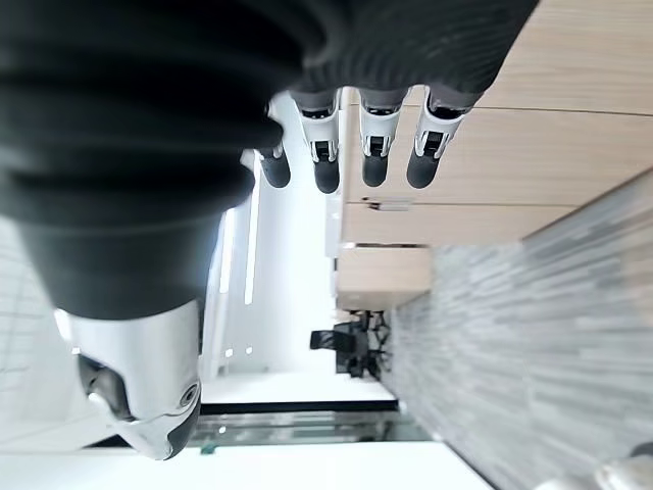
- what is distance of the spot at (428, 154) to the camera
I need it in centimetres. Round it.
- around 16 cm
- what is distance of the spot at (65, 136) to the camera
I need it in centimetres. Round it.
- around 5 cm
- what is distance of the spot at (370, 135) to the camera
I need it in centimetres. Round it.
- around 18 cm
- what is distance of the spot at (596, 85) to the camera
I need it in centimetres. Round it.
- around 57 cm
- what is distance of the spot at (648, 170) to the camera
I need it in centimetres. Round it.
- around 82 cm
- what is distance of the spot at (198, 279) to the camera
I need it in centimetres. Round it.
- around 7 cm
